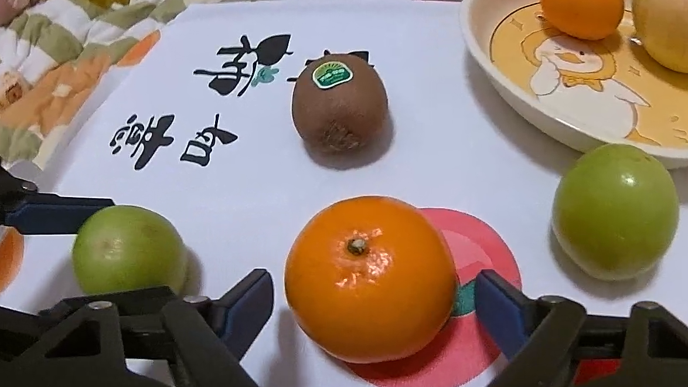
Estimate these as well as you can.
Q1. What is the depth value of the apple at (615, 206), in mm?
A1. 141 mm

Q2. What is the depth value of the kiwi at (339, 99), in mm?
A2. 204 mm

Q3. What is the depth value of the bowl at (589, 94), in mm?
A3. 228 mm

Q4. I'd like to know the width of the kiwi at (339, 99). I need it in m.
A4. 0.048 m

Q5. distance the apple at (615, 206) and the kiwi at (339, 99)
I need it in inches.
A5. 5.1 in

